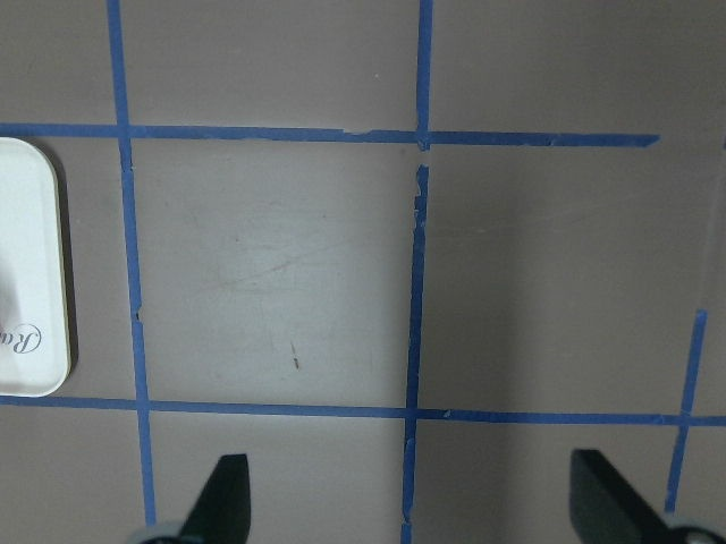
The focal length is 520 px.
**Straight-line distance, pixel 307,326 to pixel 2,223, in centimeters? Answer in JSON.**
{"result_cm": 27.2}

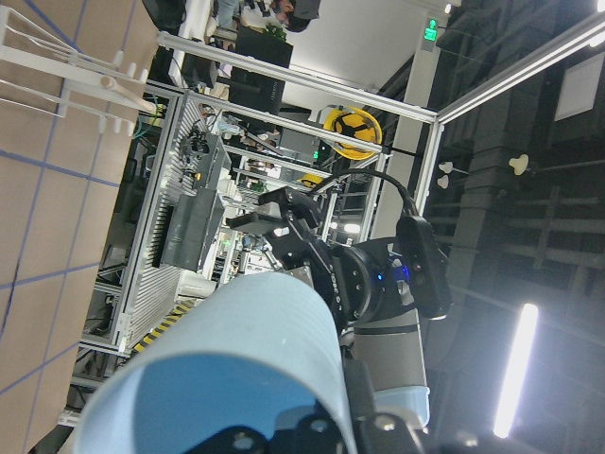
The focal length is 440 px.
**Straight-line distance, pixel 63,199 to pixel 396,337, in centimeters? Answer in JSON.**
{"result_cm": 74.9}

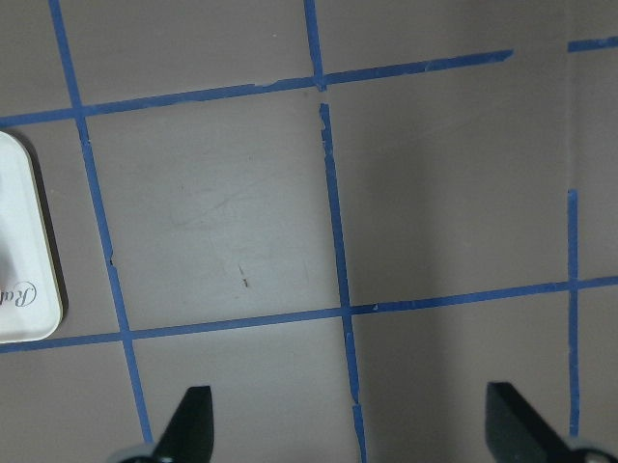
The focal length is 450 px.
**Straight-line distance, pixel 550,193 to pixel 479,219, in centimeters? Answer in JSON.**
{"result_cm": 7.6}

